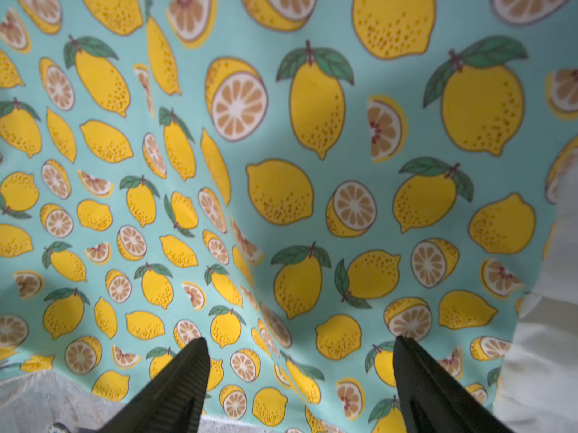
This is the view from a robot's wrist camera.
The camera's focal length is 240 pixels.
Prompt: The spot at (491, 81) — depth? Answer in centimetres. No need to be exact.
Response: 7cm.

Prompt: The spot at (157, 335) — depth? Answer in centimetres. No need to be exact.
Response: 16cm.

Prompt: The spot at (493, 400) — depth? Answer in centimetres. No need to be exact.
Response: 11cm.

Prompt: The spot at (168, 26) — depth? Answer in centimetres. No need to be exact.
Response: 8cm.

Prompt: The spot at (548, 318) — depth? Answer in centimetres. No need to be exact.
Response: 10cm.

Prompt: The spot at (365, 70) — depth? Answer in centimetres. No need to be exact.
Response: 8cm.

